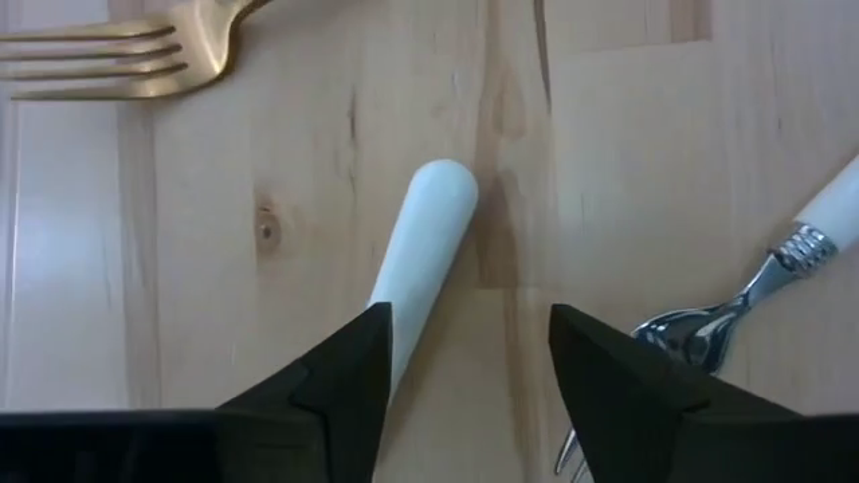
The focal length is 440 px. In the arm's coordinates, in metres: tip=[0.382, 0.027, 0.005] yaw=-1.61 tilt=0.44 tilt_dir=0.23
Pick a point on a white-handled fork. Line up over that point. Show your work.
White-handled fork: pixel (423, 248)
Where the gripper would land: (475, 317)
Error right in the picture ≈ -0.013 m
Error up in the picture ≈ 0.019 m
Picture right, in the arm's axes = (cos(yaw), sin(yaw)) = (cos(-1.61), sin(-1.61)) = (-0.039, -0.999)
Picture up, in the arm's axes = (-sin(yaw), cos(yaw)) = (0.999, -0.039)
Move = error right × picture right + error up × picture up = -0.013 × (-0.039, -0.999) + 0.019 × (0.999, -0.039) = (0.019, 0.012) m
New position = tip + move = (0.382, 0.027) + (0.019, 0.012) = (0.401, 0.039) m
Distance to move = √(0.019² + 0.012²) = 0.022 m
Lined up before the move (within 0.02 m)? 0.022 ≥ 0.02, so no
